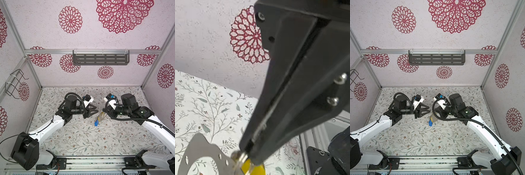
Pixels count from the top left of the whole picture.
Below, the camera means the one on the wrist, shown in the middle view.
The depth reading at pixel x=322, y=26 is 12.8 centimetres.
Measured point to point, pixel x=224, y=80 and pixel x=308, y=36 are 63.7 centimetres apart.
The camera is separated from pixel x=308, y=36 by 12.4 centimetres.
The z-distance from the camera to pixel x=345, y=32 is 11.7 centimetres.
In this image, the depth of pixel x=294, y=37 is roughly 12.5 centimetres.
